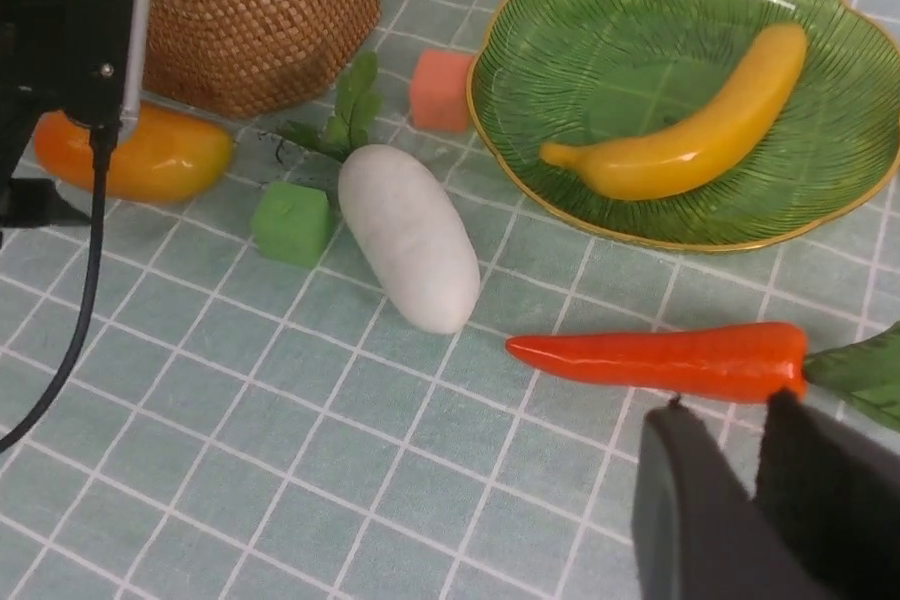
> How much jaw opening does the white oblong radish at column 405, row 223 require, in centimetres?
5.5 centimetres
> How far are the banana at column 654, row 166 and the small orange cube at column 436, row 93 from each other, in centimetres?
14.2 centimetres
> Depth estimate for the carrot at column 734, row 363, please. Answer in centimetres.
44.1 centimetres
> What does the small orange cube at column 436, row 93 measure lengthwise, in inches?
2.0 inches
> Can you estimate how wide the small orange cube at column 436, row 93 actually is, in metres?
0.035 metres
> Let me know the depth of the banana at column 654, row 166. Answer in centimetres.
49.8 centimetres
